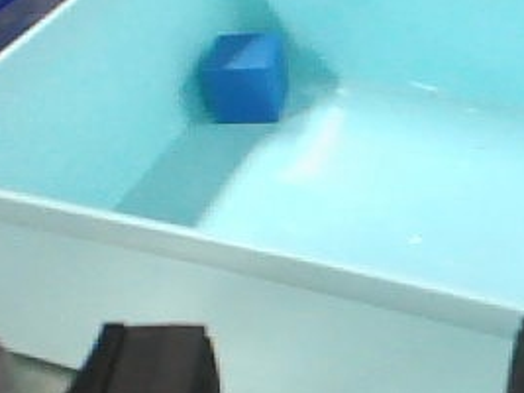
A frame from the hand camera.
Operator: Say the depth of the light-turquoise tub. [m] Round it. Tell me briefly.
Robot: That's 0.30 m.
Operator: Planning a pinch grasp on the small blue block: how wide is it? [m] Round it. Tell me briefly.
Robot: Best guess: 0.05 m.
